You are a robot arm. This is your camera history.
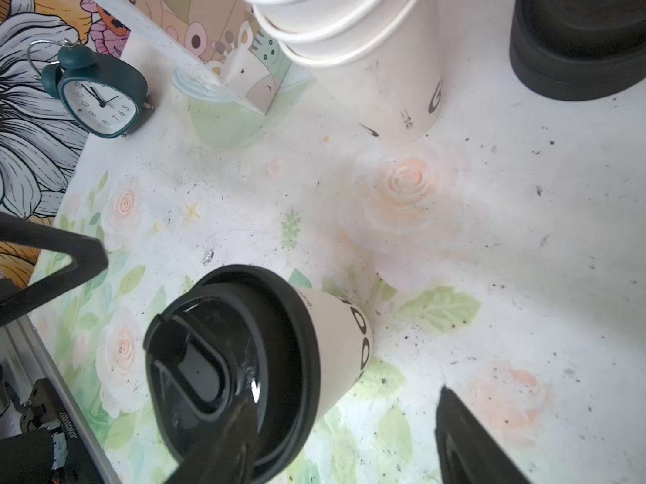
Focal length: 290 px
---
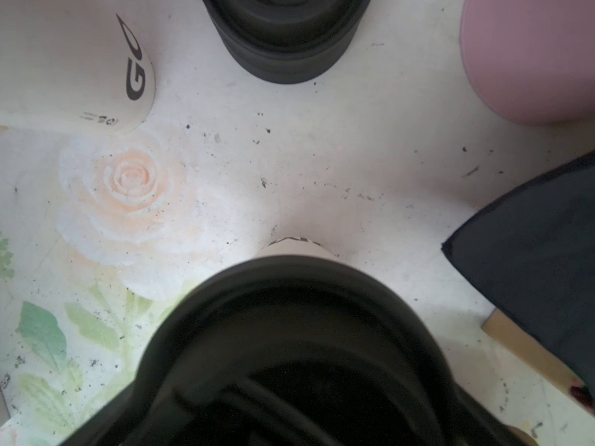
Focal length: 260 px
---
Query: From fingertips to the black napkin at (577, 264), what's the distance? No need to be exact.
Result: about 136 millimetres
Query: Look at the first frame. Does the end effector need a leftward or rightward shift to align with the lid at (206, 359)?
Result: left
